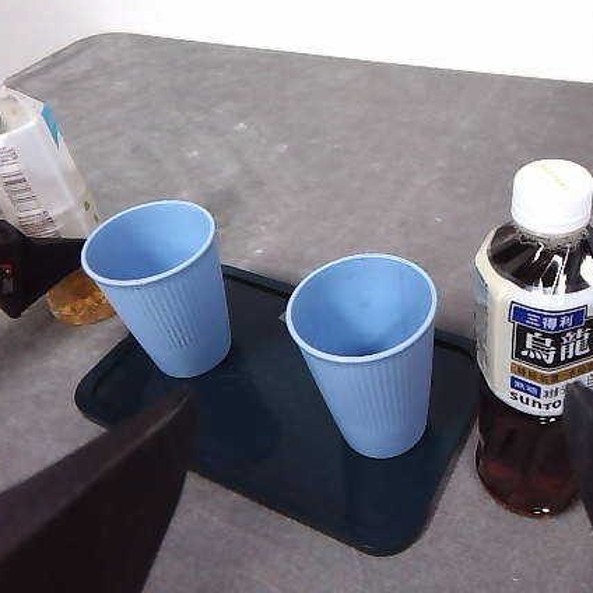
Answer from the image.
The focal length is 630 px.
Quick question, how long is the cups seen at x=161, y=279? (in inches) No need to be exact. 5 in.
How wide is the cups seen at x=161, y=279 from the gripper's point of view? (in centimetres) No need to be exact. 8 cm.
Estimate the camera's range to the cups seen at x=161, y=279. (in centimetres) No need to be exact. 38 cm.
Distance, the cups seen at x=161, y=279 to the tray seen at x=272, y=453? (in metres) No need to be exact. 0.13 m.
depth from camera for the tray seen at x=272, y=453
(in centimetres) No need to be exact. 40 cm.
